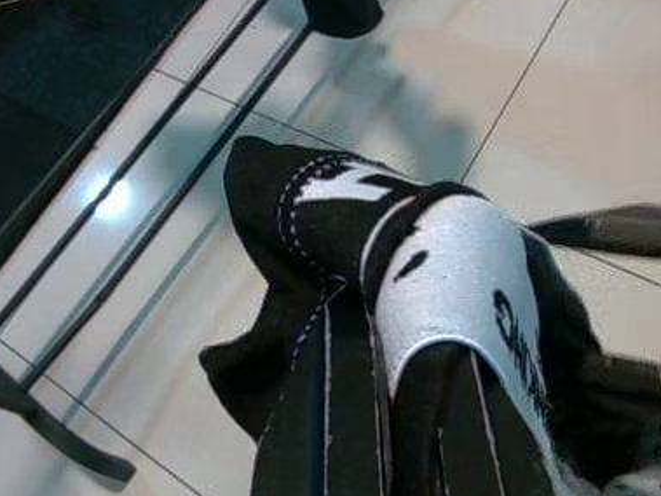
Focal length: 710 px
[INFO] nearer item, the spot at pixel (88,440) vs the spot at pixel (337,320): the spot at pixel (337,320)
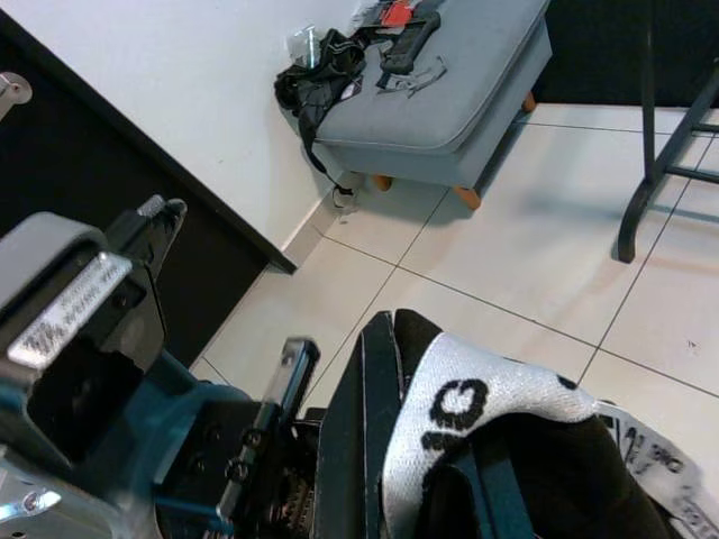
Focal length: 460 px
[INFO] nearer item, the spot at pixel (418,376) vs the spot at pixel (44,401): the spot at pixel (418,376)
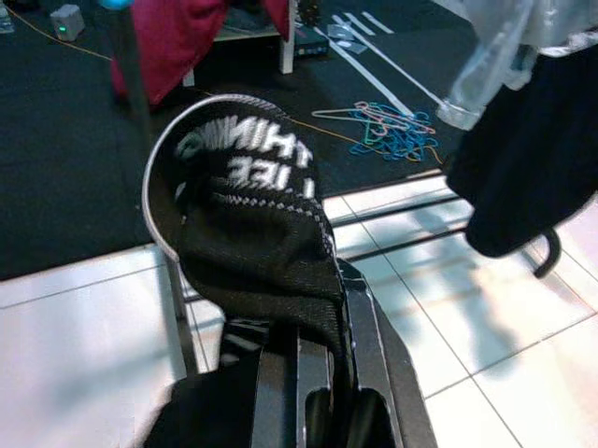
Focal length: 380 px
[INFO] nearer item, the spot at pixel (450,315) vs the spot at pixel (199,147): the spot at pixel (199,147)
